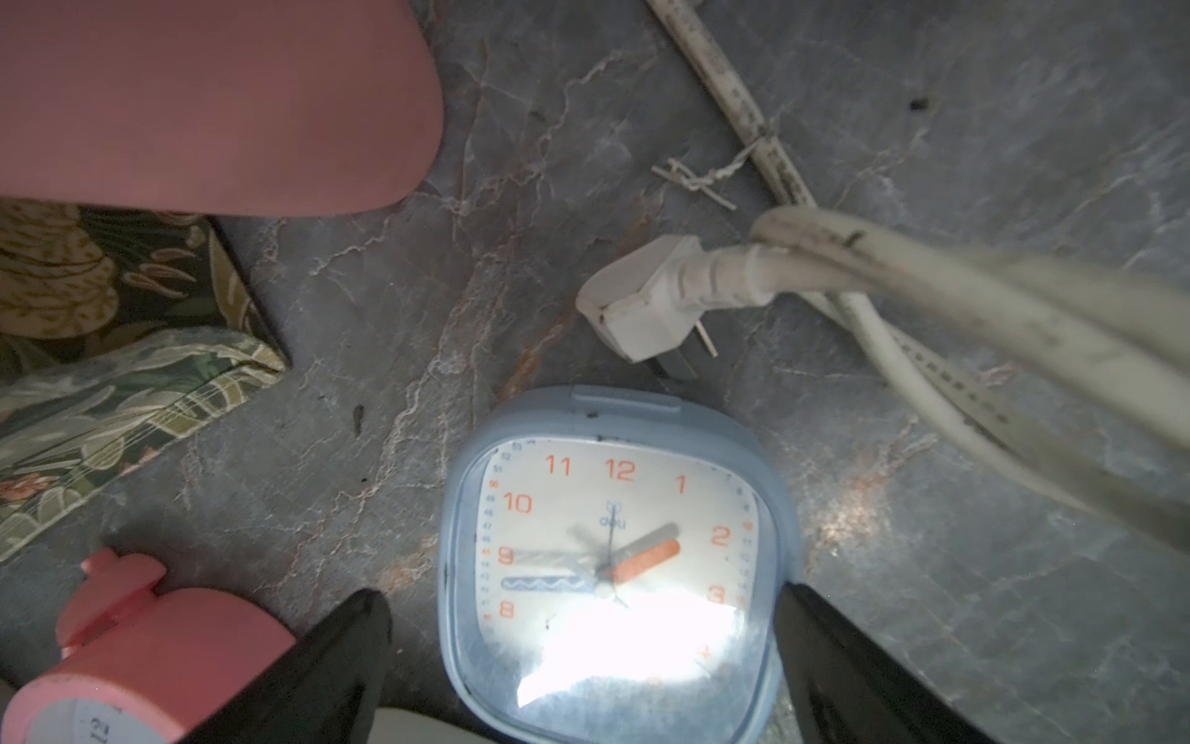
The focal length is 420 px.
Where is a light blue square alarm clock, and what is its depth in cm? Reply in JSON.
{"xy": [621, 553], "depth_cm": 10.9}
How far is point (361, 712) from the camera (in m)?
0.09
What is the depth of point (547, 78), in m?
0.12
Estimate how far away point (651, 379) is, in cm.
13.2
